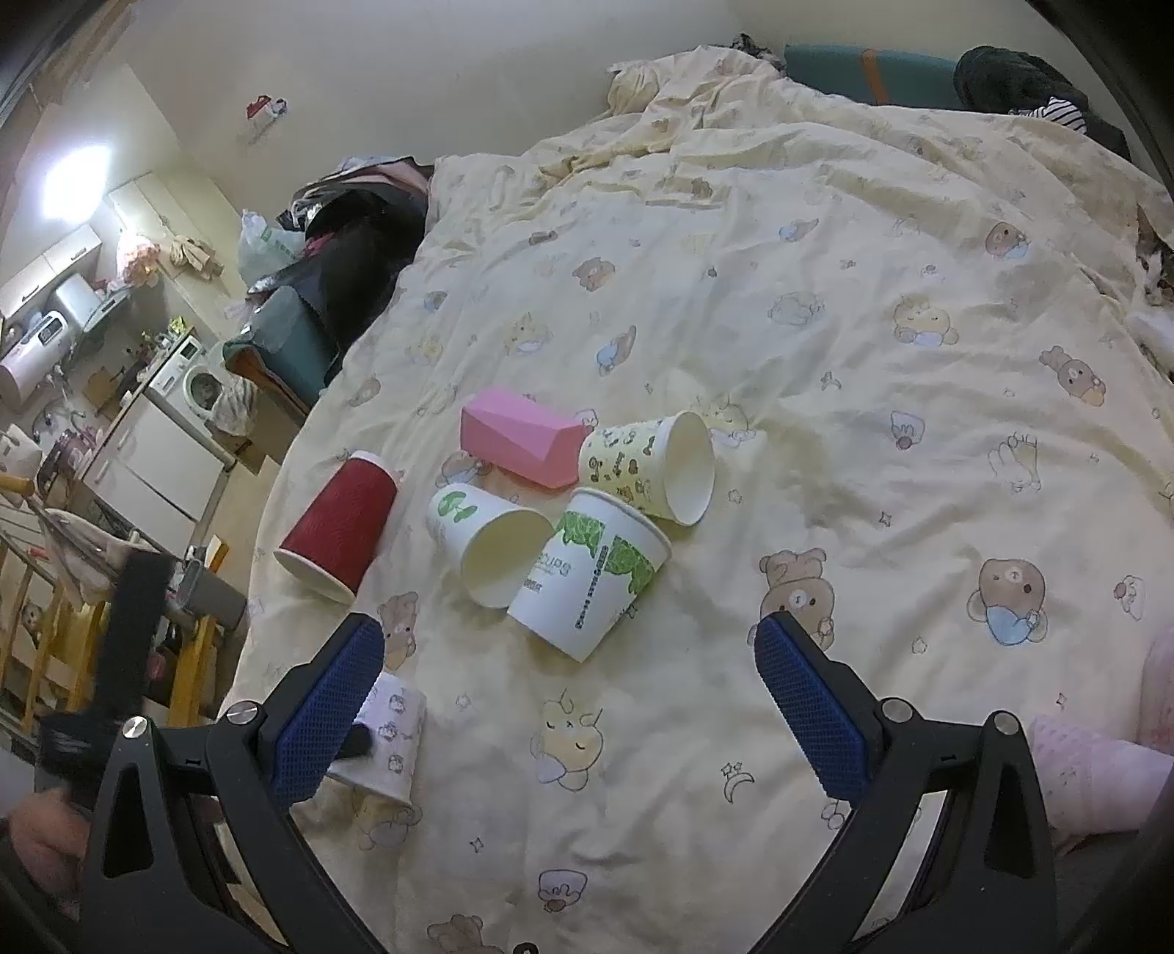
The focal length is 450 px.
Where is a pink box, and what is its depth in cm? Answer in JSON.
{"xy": [521, 437], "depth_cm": 32.4}
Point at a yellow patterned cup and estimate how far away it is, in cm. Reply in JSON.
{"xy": [657, 467], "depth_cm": 24.8}
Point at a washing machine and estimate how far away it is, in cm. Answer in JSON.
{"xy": [194, 382], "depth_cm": 202.0}
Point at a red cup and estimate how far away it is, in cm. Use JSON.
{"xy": [340, 525], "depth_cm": 34.9}
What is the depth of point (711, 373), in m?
0.34
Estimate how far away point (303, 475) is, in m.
0.45
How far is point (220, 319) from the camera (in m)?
2.20
